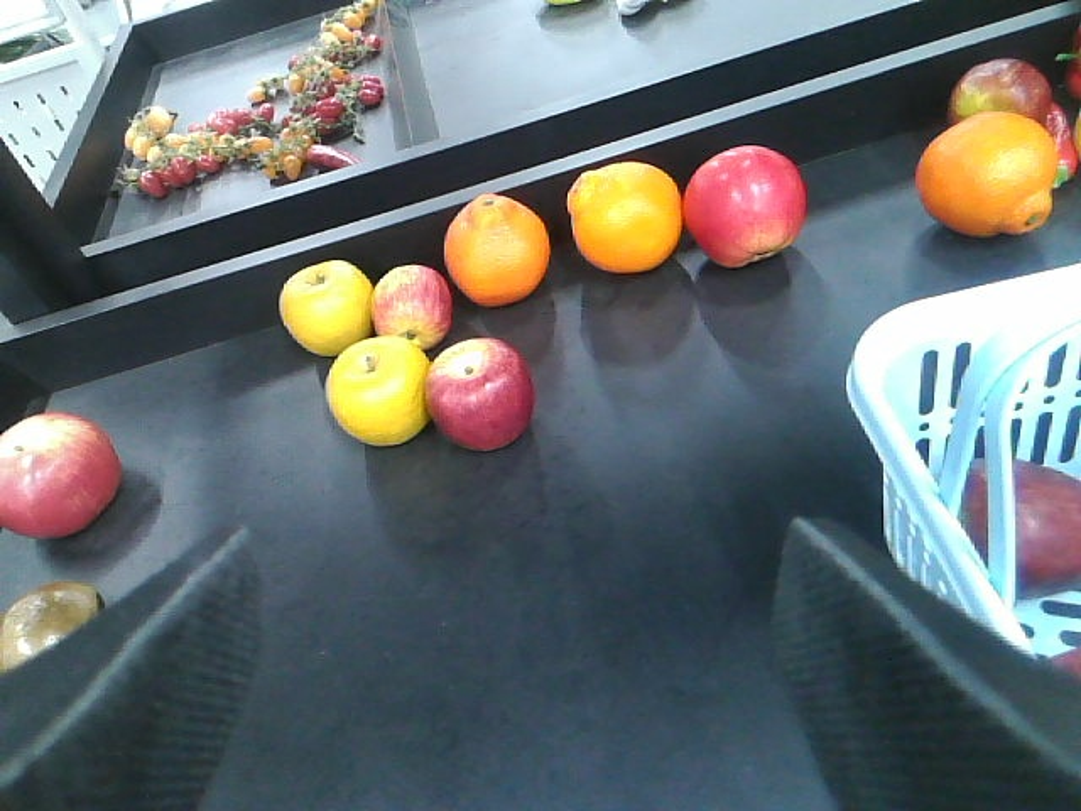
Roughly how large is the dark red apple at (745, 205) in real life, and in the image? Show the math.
Physical span ≈ 8.8 cm
Edge pixels: (724, 152), (766, 258)
Span in the image = √((766 − 724)² + (258 − 152)²) = 114 px
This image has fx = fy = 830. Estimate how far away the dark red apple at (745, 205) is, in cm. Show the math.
Depth = focal length × physical span ÷ span in the image = 830 × 8.8 ÷ 114 = 64.1 cm
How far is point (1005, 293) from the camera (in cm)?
40.4
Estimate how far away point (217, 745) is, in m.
0.11
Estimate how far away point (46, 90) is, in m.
1.28
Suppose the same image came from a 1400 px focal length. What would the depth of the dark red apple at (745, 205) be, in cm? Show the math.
Depth = focal length × physical span ÷ span in the image = 1400 × 8.8 ÷ 114 = 108.1 cm
